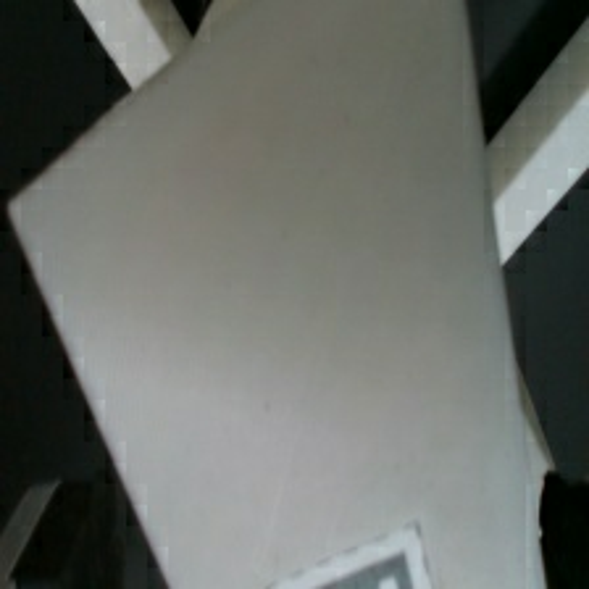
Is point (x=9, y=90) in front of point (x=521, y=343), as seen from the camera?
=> yes
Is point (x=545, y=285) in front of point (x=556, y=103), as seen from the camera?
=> no
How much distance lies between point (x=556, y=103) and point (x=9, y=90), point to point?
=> Close to 11.0 inches.
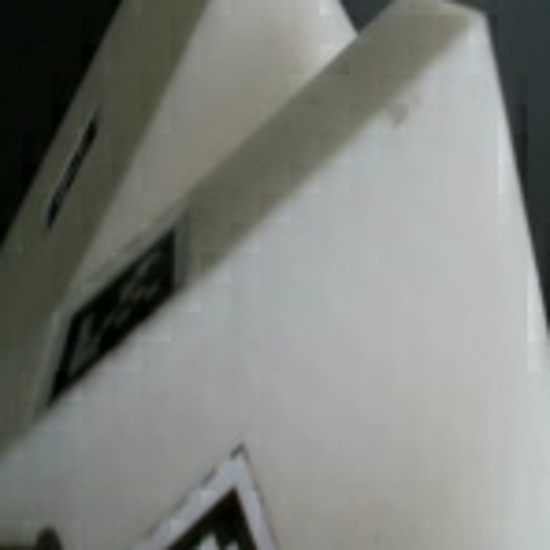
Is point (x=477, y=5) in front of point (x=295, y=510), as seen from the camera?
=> no
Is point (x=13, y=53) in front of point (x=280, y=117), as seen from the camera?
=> no
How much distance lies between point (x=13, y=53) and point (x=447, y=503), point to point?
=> Close to 7.8 inches.
